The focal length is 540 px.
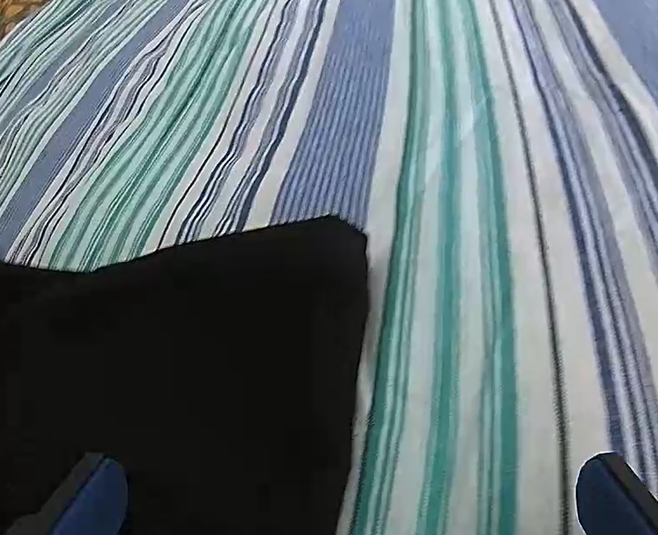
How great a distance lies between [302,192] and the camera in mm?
307

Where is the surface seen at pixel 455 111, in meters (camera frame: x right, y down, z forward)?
(0.075, -0.095, 0.308)

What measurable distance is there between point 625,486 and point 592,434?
66 mm

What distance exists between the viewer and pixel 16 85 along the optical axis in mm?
784

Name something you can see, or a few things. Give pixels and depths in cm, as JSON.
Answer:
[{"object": "bed", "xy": [642, 140], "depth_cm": 23.6}, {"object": "pants", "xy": [166, 384], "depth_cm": 21.7}]

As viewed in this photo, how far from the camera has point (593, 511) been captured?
98mm

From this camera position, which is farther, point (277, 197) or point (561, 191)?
point (277, 197)

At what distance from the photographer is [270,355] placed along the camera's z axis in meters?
0.212

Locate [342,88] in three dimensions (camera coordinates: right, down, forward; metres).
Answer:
(0.009, -0.130, 0.377)

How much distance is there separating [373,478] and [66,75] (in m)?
0.757

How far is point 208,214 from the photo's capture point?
0.331 metres

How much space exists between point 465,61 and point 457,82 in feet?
0.086

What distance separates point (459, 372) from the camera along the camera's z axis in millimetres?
185

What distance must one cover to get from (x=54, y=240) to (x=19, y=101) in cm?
48.1

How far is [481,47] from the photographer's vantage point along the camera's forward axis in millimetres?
348

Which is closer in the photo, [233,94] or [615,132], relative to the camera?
[615,132]

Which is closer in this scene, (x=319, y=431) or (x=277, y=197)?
(x=319, y=431)

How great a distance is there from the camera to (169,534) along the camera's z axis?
165 mm
